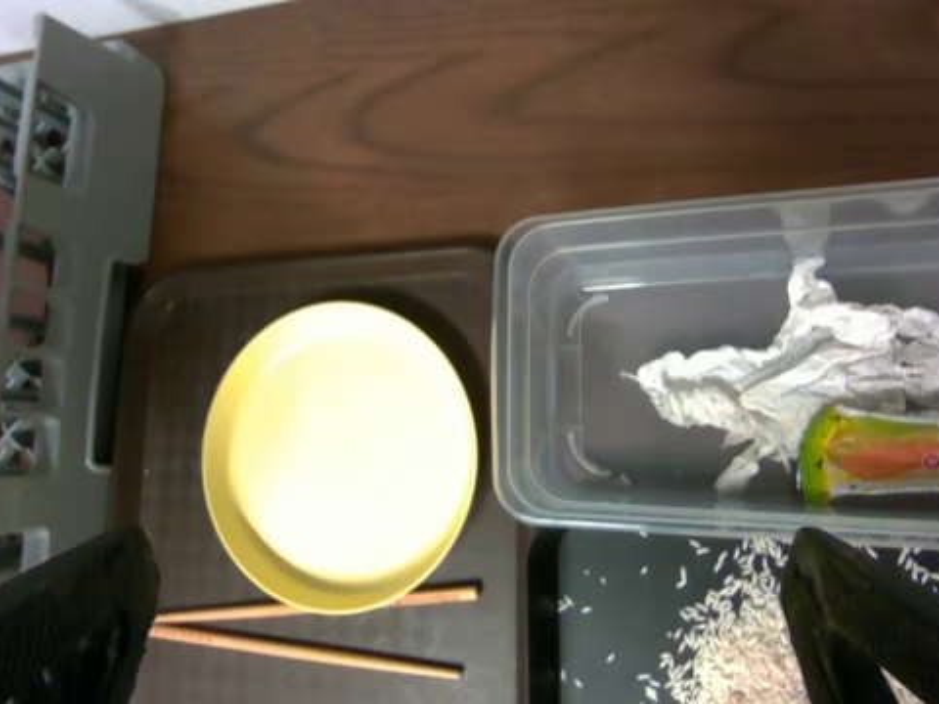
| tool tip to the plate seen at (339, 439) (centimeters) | 31.9 |
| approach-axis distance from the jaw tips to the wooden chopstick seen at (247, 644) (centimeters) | 21.5 |
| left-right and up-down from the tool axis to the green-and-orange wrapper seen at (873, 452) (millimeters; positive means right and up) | (186, -91) |
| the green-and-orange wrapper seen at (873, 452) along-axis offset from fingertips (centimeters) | 17.1 |
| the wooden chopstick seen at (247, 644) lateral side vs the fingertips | left |
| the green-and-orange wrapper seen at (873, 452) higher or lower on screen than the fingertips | higher |
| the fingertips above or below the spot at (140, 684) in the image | above |
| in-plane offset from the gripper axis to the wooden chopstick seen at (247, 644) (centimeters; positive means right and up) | (-13.8, -26.7) |
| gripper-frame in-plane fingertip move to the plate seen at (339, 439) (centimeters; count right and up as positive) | (-8.0, -14.8) |
